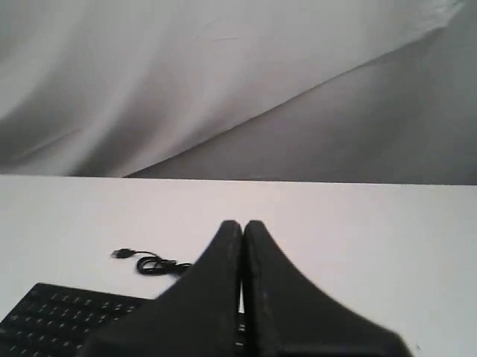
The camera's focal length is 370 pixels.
In this camera frame, the fingers aim at the keyboard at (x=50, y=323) once they move down.
Measured against the claw, the keyboard lies left.
The forward offset of the keyboard from the gripper's fingertips along the tool axis is 27 centimetres.
